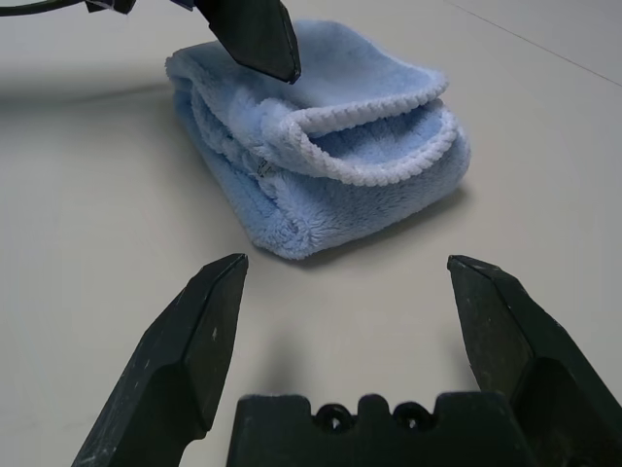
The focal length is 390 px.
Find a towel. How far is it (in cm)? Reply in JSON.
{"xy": [321, 175], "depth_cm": 15.9}
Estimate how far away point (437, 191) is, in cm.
20.1
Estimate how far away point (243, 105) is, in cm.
17.9
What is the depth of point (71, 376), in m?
0.151
